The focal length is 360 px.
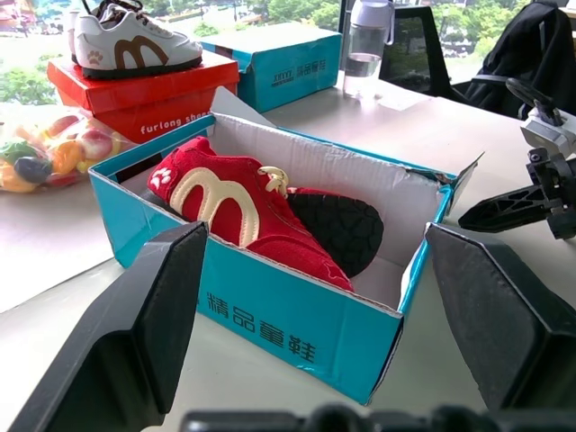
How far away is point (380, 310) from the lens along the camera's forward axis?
0.505ft

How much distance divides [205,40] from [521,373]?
0.616 metres

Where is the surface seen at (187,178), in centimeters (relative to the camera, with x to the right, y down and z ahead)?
(-6.2, -2.4, 22.0)

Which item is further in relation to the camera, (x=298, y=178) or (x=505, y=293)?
(x=298, y=178)

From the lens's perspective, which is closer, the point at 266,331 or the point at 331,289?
the point at 331,289

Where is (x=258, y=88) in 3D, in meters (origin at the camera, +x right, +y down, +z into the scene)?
(-0.043, -0.197, 0.541)

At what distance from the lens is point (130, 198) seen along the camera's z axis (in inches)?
8.85

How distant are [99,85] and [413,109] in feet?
1.630

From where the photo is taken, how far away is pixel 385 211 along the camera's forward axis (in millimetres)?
280

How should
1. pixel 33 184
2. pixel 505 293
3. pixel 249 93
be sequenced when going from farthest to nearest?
pixel 249 93 → pixel 33 184 → pixel 505 293

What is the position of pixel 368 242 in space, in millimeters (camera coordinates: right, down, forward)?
(60, 19, 264)

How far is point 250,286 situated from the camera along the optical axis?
19.7 cm

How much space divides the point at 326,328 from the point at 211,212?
95 millimetres

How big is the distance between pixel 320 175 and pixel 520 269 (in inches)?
9.02

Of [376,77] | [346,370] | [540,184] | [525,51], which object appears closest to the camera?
[346,370]

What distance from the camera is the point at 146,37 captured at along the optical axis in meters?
0.408

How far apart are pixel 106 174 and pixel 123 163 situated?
0.049 ft

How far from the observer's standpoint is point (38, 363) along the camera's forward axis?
0.714 ft

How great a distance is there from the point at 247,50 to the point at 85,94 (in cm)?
23.8

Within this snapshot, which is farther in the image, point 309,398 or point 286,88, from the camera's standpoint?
point 286,88

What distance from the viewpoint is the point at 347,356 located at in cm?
18.4

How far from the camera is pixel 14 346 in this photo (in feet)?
0.740

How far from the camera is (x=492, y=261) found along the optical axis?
0.075 m
